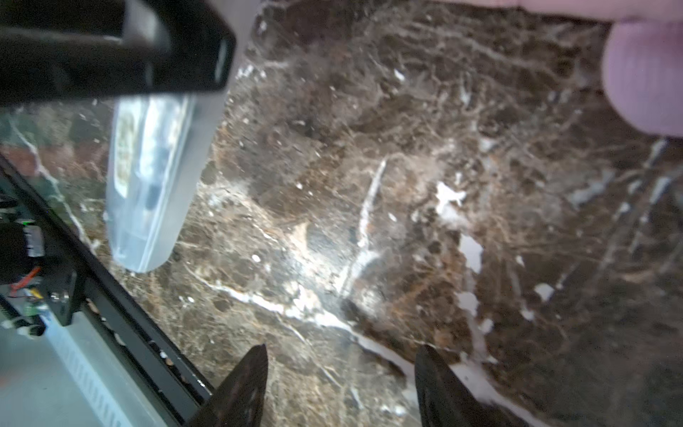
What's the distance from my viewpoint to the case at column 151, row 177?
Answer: 0.074 meters
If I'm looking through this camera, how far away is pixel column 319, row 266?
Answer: 0.134 meters
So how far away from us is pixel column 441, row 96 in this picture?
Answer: 0.107 meters
